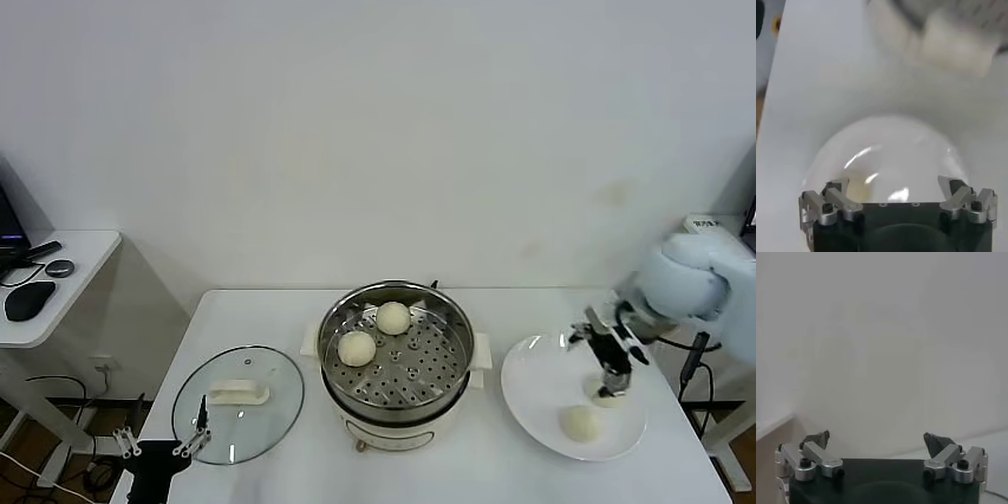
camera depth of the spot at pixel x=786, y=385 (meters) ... 0.726
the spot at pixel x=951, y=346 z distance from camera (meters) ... 0.642
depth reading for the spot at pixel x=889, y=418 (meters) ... 0.686
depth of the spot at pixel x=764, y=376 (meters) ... 0.734
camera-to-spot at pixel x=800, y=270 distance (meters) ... 0.680
